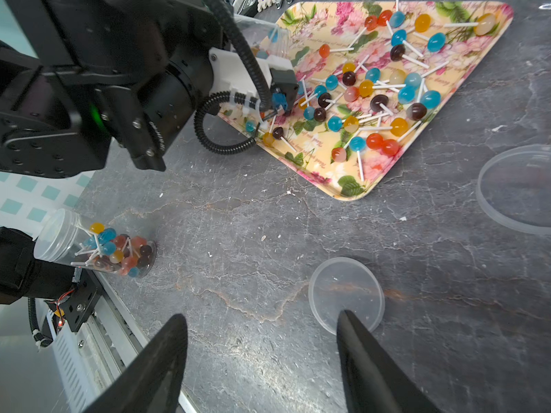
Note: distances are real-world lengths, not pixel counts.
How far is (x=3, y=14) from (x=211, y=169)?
591 millimetres

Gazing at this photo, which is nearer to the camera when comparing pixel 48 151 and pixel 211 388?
pixel 48 151

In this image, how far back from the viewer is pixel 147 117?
16.5cm

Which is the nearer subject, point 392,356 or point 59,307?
point 392,356

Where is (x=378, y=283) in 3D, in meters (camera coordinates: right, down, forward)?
(0.079, 0.055, 0.186)

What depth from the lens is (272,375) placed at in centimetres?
19.8

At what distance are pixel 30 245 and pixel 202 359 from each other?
33.6 cm

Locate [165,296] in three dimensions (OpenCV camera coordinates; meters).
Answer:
(-0.140, 0.107, 0.287)

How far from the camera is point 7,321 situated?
18.57 inches

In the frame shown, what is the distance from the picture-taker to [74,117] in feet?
0.482

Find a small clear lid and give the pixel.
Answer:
[345, 293]

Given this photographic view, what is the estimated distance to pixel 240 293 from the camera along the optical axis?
9.48 inches

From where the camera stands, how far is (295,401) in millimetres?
184

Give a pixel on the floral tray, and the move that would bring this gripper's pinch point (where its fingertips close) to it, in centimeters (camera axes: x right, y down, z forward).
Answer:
(345, 190), offset (7.3, -6.3, 13.0)

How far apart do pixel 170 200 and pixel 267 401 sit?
28.3 centimetres

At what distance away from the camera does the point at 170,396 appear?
8.0 centimetres

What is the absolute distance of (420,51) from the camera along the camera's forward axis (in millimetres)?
242

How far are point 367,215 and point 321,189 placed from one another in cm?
4.6

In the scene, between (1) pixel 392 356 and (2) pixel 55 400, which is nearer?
(1) pixel 392 356
